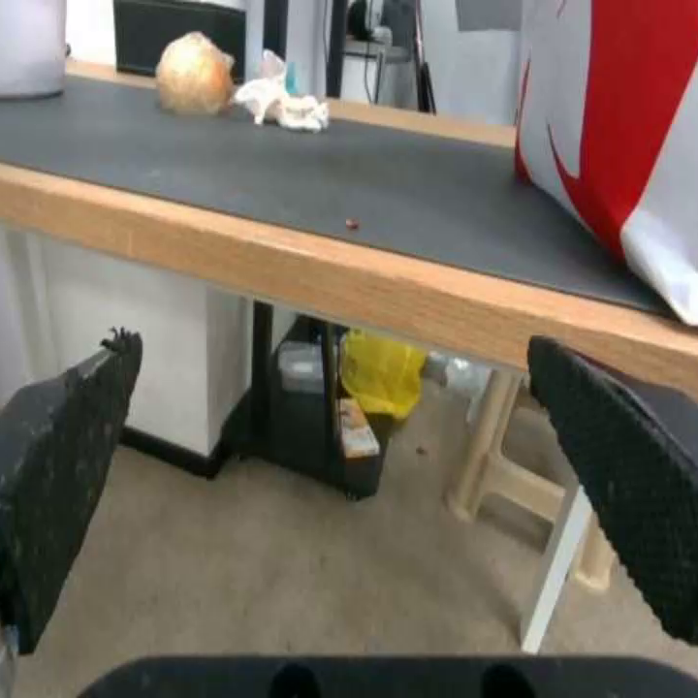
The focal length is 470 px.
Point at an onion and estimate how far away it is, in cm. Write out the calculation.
Pixel: (194, 71)
Opposite edges: (156, 73), (230, 73)
Span in the image = 230 − 156 = 74 px
True span ≈ 8.4 cm
Distance = focal length × true span ÷ span in the image = 470 × 8.4 ÷ 74 = 53.4 cm
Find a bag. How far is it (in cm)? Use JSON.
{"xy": [640, 132], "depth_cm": 22.0}
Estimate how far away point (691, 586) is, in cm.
7.6
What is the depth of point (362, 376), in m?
1.464
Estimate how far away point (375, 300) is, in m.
0.244
